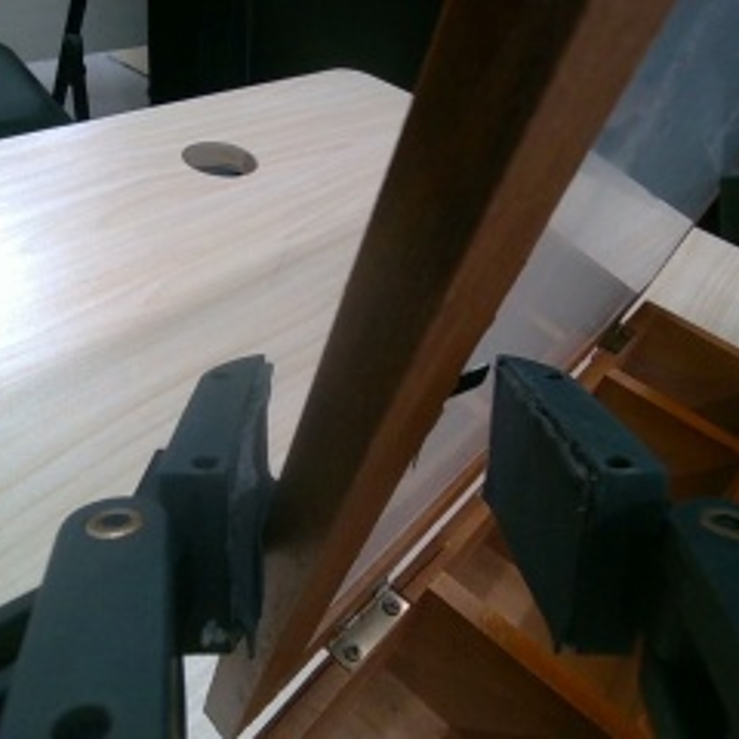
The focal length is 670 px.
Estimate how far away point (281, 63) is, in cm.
129.7
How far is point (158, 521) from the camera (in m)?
0.067
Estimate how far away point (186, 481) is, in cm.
7.1
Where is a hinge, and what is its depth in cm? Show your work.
Position in the image: (371, 623)
Edges: (340, 659), (397, 595)
Span in the image = √((397 − 340)² + (659 − 595)²) = 86 px
True span ≈ 2.2 cm
Distance from the camera = focal length × true span ÷ span in the image = 670 × 2.2 ÷ 86 = 17.1 cm
